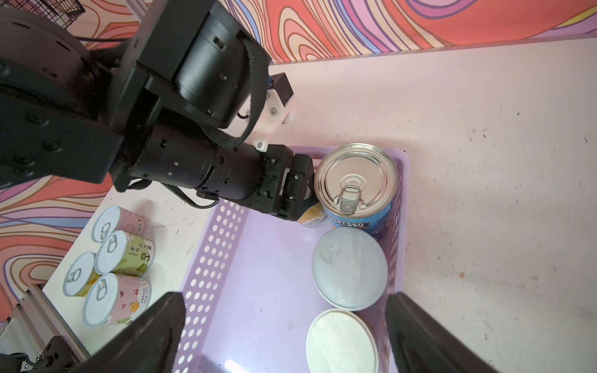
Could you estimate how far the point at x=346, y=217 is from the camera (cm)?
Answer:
21.6 centimeters
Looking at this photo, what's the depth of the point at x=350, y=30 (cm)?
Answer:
47.2 centimeters
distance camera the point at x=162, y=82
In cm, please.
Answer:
12.7 centimeters
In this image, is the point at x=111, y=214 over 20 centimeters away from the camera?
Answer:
yes
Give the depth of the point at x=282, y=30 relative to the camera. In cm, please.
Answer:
53.2 centimeters
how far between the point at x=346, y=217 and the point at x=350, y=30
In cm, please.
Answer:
44.7 centimeters
